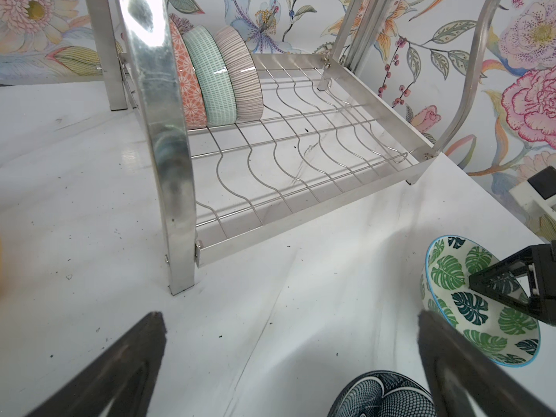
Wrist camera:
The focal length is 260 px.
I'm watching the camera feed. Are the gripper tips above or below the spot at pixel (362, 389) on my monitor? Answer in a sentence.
The gripper tips appear above the spot at pixel (362, 389) in the shot.
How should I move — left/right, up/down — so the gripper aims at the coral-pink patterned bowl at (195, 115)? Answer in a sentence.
Lining up the fingers on the coral-pink patterned bowl means moving them 10.4 centimeters to the left and 1.5 centimeters up.
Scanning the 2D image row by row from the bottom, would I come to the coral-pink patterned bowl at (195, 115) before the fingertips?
No.
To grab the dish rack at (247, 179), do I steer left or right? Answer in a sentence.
To line up with the dish rack, the gripper must shift left.
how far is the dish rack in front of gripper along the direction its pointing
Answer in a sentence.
Only counting the approach direction, the dish rack is forward of the fingertip plane by 25.2 centimeters.
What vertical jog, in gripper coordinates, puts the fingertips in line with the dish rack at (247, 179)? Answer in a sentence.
The up/down move of the end effector in its own frame that lines it up with the dish rack at (247, 179) is 7.0 centimeters down.
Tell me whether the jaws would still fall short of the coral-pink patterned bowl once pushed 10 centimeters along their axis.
yes
